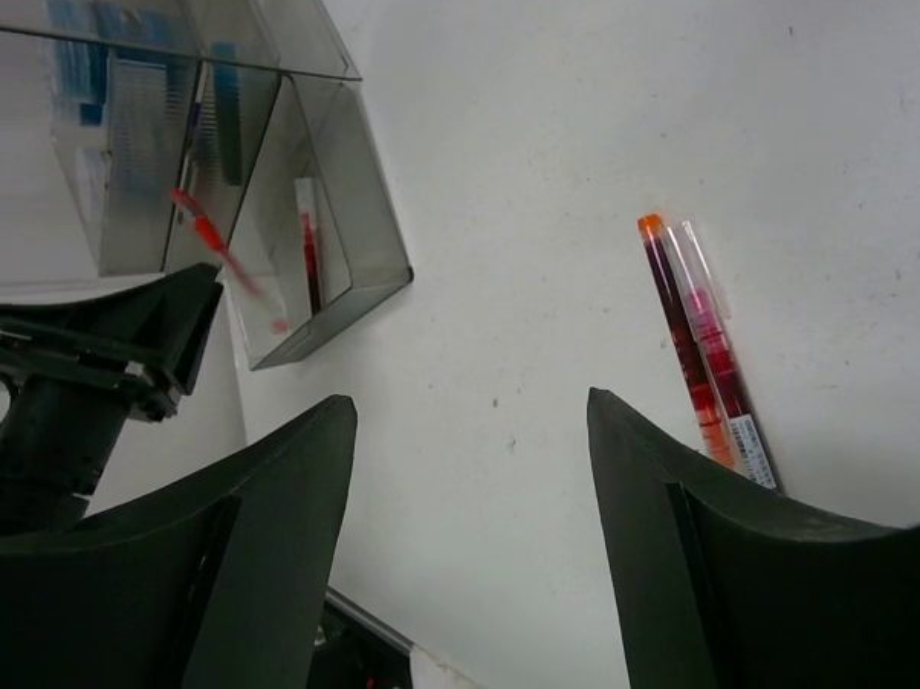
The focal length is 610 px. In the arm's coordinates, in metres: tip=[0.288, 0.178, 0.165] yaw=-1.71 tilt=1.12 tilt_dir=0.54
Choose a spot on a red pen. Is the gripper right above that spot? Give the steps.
Red pen: pixel (650, 226)
Going straight down, the gripper lands at: (762, 350)
Offset right in the image ≈ -0.046 m
Offset up in the image ≈ 0.050 m
Image right, in the arm's axes = (cos(yaw), sin(yaw)) = (cos(-1.71), sin(-1.71)) = (-0.139, -0.990)
Image up, in the arm's axes = (-sin(yaw), cos(yaw)) = (0.990, -0.139)
Move = offset right · image right + offset up · image up = -0.046 · (-0.139, -0.990) + 0.050 · (0.990, -0.139) = (0.056, 0.039) m
New position = tip + move = (0.288, 0.178) + (0.056, 0.039) = (0.344, 0.217) m
Distance to move = √(0.056² + 0.039²) = 0.068 m
Lined up (within 0.02 m)? 0.068 ≥ 0.02, so no
